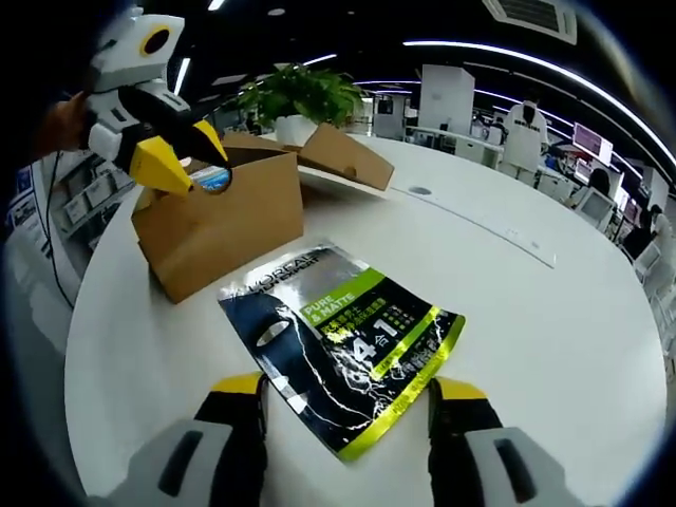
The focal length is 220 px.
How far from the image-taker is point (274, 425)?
0.10 meters

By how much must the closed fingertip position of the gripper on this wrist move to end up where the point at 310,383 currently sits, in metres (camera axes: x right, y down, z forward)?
(-0.033, 0.009, -0.010)

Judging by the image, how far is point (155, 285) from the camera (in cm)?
17.5

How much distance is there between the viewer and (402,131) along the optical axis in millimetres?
2947

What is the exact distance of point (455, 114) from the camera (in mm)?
3701

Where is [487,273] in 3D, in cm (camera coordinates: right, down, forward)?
(14.4, 0.0, 19.7)

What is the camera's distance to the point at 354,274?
0.19m

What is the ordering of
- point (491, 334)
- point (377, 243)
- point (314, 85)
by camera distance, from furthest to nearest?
1. point (314, 85)
2. point (377, 243)
3. point (491, 334)

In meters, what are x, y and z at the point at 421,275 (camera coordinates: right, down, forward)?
(0.067, 0.002, 0.192)

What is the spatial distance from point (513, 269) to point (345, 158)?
22.4 centimetres

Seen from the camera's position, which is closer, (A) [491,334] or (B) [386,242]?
(A) [491,334]

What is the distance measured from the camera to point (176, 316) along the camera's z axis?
0.15 metres

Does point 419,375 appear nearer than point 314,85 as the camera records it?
Yes

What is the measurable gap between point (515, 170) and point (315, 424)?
2.85 meters

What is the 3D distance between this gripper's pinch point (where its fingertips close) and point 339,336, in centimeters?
2.7

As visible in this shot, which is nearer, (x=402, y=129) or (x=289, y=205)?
(x=289, y=205)

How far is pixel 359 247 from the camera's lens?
0.22 metres

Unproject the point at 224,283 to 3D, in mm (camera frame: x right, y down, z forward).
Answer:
(-111, 9, 180)

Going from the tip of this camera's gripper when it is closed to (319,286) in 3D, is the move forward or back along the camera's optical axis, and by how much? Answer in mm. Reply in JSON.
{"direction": "forward", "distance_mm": 50}

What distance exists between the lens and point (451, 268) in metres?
0.20

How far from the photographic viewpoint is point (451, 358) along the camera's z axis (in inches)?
5.13

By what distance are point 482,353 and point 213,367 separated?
0.19 meters

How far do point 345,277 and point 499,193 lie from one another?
1.510 ft

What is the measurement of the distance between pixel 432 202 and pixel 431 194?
0.117 ft

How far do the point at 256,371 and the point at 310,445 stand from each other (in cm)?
5.8

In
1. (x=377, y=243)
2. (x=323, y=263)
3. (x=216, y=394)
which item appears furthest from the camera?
(x=377, y=243)

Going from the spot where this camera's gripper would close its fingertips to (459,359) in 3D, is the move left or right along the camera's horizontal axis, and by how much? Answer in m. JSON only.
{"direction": "right", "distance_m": 0.065}
